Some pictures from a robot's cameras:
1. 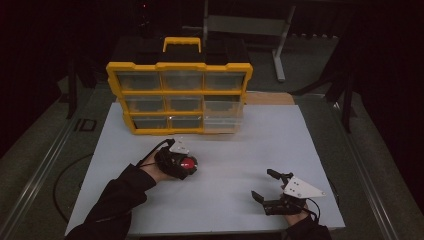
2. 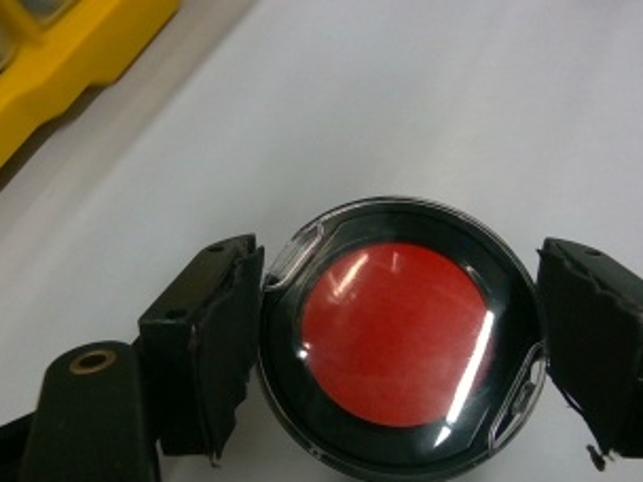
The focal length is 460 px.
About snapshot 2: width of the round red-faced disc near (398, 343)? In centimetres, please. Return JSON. {"value_cm": 3.2}
